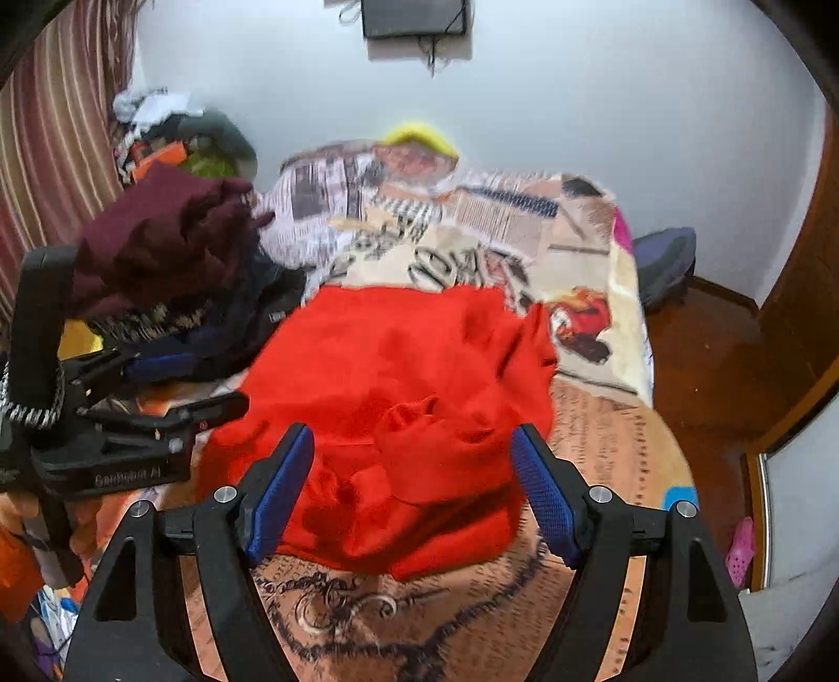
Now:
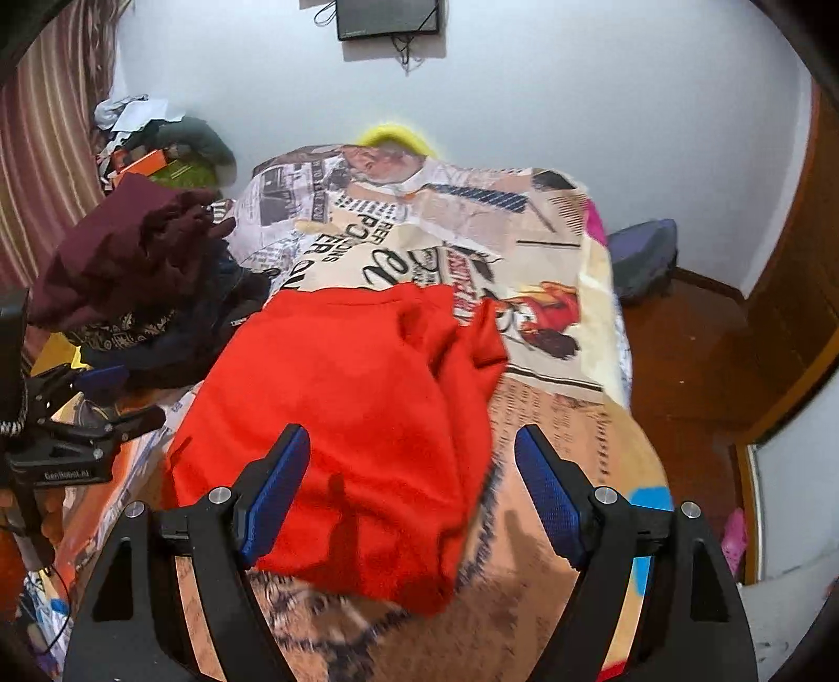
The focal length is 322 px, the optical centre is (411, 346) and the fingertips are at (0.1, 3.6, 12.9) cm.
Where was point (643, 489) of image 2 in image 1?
[674, 490]
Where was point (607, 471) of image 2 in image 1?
[647, 470]
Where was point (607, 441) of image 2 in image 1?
[645, 442]
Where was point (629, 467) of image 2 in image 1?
[665, 468]
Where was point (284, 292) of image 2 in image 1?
[328, 288]
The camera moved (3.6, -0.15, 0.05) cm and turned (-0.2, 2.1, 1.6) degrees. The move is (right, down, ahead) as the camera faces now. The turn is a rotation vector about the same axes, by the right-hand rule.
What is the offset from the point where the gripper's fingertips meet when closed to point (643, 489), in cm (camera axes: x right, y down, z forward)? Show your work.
Match in image 1: (674, 490)
Lens distortion: too large to triangulate
Depth ≈ 20.7 cm
Right of the camera ≈ 20.5 cm
Down from the camera ≈ 12.6 cm
Offset = (right, down, depth) - fingertips = (20.5, 12.6, 20.7) - (0.1, 3.6, 12.9) = (20.4, 9.0, 7.8) cm
Would the fingertips close on that exact spot? no
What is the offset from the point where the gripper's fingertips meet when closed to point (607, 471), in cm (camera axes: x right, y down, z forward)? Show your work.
Match in image 1: (647, 470)
Lens distortion: too large to triangulate
Depth ≈ 20.8 cm
Right of the camera ≈ 15.7 cm
Down from the camera ≈ 10.0 cm
Offset = (right, down, depth) - fingertips = (15.7, 10.0, 20.8) - (0.1, 3.6, 12.9) = (15.6, 6.4, 7.9) cm
Would the fingertips close on that exact spot? no
